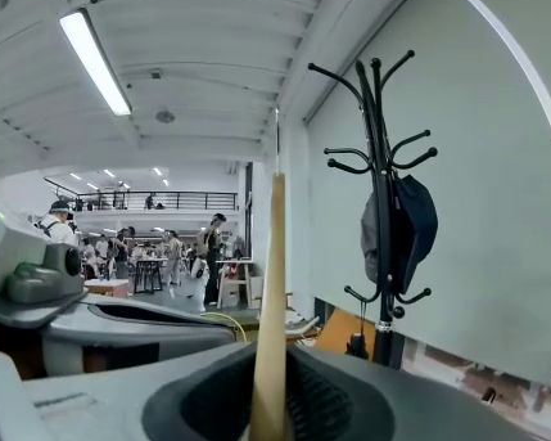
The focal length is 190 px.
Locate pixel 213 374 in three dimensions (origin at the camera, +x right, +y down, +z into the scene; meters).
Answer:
(-0.024, 0.058, 0.058)

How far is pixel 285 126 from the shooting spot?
2.12m

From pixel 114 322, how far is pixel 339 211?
149.1cm

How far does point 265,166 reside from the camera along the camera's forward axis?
9.930ft

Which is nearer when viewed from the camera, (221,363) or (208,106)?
(221,363)

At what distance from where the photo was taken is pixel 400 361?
883 mm

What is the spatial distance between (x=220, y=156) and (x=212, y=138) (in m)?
0.32

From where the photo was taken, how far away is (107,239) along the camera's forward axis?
3.17 m

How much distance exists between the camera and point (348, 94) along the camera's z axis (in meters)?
1.34

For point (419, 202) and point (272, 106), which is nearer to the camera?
point (419, 202)

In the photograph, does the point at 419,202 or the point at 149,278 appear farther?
the point at 149,278

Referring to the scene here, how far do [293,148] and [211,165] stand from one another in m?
2.18

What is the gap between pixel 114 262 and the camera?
3178mm

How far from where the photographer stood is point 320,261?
5.532 ft

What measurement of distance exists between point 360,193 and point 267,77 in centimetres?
159.5

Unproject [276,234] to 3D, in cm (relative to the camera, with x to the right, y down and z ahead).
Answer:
(0.1, 0.9, 12.9)

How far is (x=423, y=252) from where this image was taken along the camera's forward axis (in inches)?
14.07

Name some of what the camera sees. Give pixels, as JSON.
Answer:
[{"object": "pale wooden hanger", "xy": [274, 304]}]
